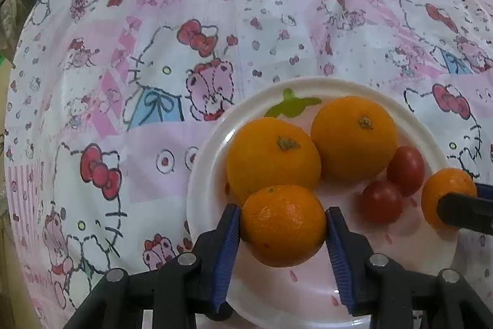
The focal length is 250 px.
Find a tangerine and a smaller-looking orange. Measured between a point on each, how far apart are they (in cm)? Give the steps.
Tangerine: at (270, 151), depth ≈ 13.8 cm
Smaller-looking orange: at (447, 180), depth ≈ 12.9 cm
Difference in the image plane ≈ 11.1 cm
Depth difference = 13.8 - 12.9 = 0.9 cm
Straight-line distance = √(difference in the image plane² + depth difference²) = √(11.1² + 0.9²) = 11.1 cm
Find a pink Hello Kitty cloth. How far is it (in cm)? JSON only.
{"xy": [196, 5], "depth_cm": 24.9}
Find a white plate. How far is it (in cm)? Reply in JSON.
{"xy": [294, 303], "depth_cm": 13.7}
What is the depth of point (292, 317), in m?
0.12
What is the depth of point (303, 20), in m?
0.23
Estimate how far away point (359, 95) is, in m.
0.20
